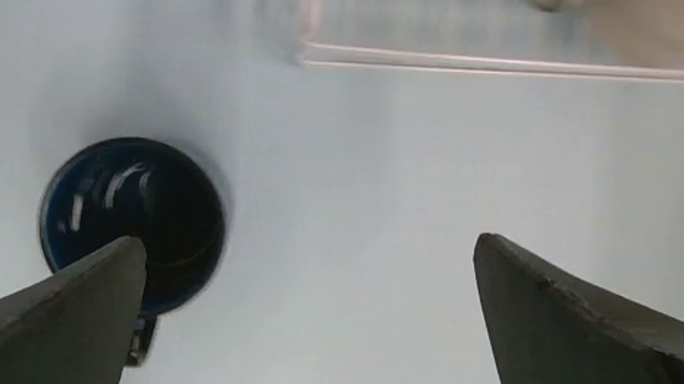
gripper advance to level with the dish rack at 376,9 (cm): 22.1
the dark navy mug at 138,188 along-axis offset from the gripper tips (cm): 13.7
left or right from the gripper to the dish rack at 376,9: right
